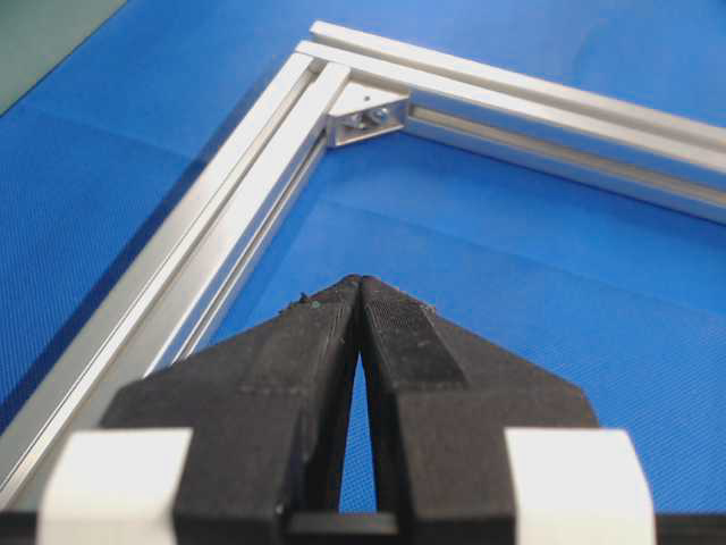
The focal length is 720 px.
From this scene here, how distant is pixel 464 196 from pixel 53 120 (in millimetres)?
199

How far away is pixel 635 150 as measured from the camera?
31.6 centimetres

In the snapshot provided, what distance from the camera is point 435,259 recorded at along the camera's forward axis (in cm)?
30.3

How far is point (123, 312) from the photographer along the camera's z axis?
0.809 ft

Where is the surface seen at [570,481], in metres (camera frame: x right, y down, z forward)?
(0.019, 0.019, 0.064)

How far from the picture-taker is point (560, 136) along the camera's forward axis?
1.075 ft

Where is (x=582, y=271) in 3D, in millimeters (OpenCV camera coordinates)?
(98, 2, 303)

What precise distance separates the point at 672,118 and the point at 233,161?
0.20m

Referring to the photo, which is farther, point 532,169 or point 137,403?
point 532,169

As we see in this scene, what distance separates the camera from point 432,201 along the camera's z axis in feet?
1.07

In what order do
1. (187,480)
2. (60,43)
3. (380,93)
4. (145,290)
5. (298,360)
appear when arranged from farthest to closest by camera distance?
1. (60,43)
2. (380,93)
3. (145,290)
4. (298,360)
5. (187,480)

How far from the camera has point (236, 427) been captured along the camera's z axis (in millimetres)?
70

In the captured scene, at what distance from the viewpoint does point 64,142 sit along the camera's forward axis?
338mm

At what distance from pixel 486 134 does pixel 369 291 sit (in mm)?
221

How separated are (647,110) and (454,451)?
0.31 m

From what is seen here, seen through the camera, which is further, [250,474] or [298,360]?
[298,360]

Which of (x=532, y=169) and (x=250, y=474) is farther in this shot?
(x=532, y=169)

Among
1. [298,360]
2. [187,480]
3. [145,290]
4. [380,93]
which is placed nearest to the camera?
[187,480]

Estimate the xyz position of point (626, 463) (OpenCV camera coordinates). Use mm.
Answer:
(25, 18, 65)

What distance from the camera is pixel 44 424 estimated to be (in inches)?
8.59

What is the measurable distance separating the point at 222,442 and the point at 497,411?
27 millimetres

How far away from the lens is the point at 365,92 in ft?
1.12

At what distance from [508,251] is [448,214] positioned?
32mm
